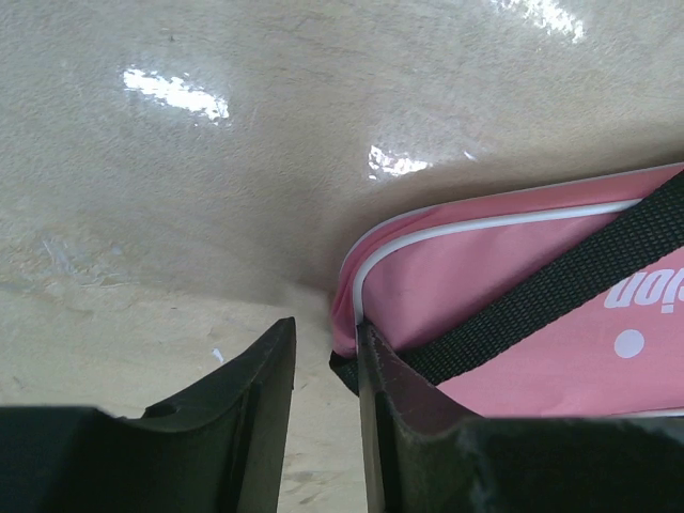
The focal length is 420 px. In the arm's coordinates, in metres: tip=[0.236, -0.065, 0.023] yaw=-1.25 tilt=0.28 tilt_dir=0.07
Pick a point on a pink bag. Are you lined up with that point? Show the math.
Pink bag: at (431, 266)
Where the gripper would land: (324, 303)
Error right in the picture ≈ 0.034 m
Error up in the picture ≈ 0.028 m
Picture right, in the arm's axes = (cos(yaw), sin(yaw)) = (cos(-1.25), sin(-1.25)) = (0.315, -0.949)
Picture up, in the arm's axes = (-sin(yaw), cos(yaw)) = (0.949, 0.315)
Move = error right × picture right + error up × picture up = 0.034 × (0.315, -0.949) + 0.028 × (0.949, 0.315) = (0.037, -0.023) m
Goal = tip + move = (0.236, -0.065) + (0.037, -0.023) = (0.273, -0.088) m
Distance to move = √(0.037² + (-0.023)²) = 0.044 m
Lined up (within 0.02 m)? 0.044 ≥ 0.02, so no
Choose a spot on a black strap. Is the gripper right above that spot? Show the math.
Black strap: at (647, 232)
Where the gripper would land: (324, 303)
Error right in the picture ≈ 0.095 m
Error up in the picture ≈ 0.042 m
Picture right, in the arm's axes = (cos(yaw), sin(yaw)) = (cos(-1.25), sin(-1.25)) = (0.315, -0.949)
Picture up, in the arm's axes = (-sin(yaw), cos(yaw)) = (0.949, 0.315)
Move = error right × picture right + error up × picture up = 0.095 × (0.315, -0.949) + 0.042 × (0.949, 0.315) = (0.070, -0.077) m
Goal = tip + move = (0.236, -0.065) + (0.070, -0.077) = (0.306, -0.142) m
Distance to move = √(0.070² + (-0.077)²) = 0.104 m
Lined up (within 0.02 m)? 0.104 ≥ 0.02, so no
